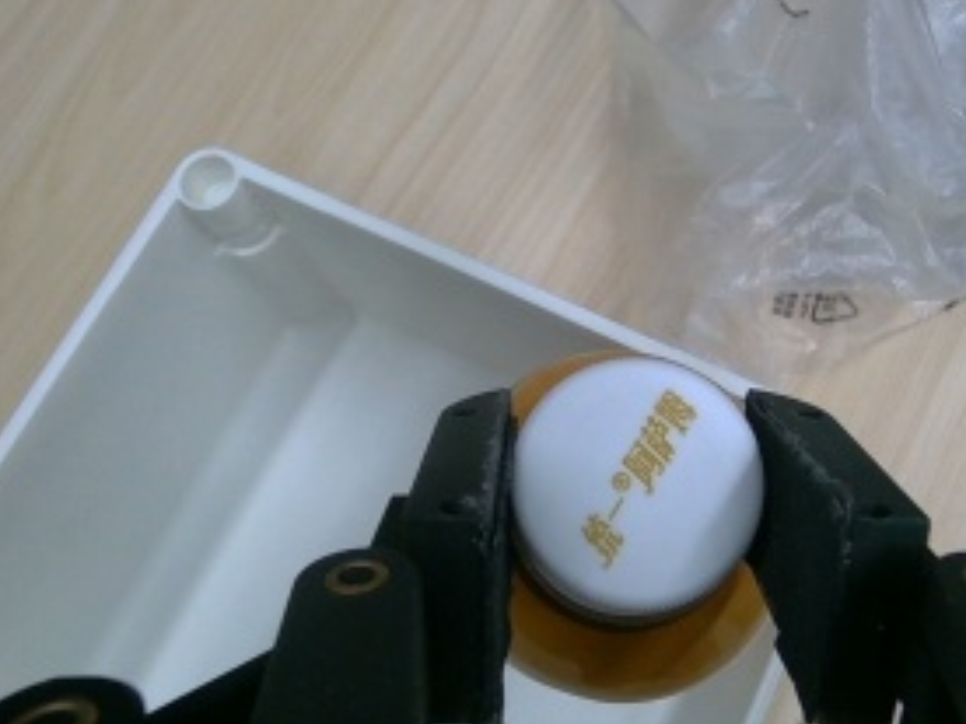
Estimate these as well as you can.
Question: Tell me if the white cap seen at (638, 477) would slide into a 0.01 m opening without touching the sides. Write 1 for yes and 0 for no.
Answer: 0

Question: Tell me the distance from the viewpoint to the white cap seen at (638, 477). A rough figure will do.
Answer: 0.09 m.

